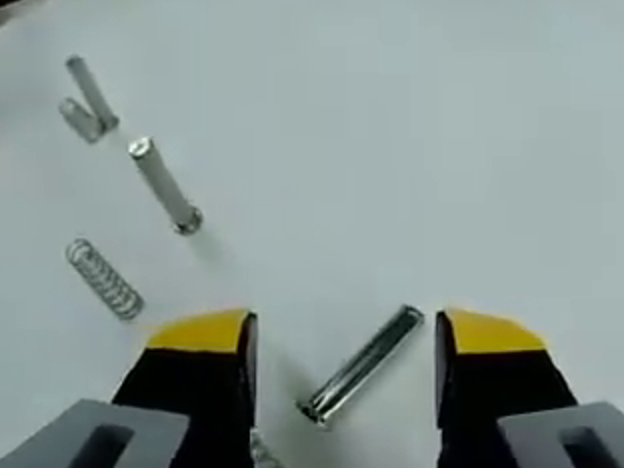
**Check the photo: how much farther is the point at (229, 133) than the point at (579, 327)?**
9.4 cm

**Camera-to-point at (231, 371) range?**
8.8 cm

**For this image, determine the depth of the point at (281, 201).**
21.1 cm

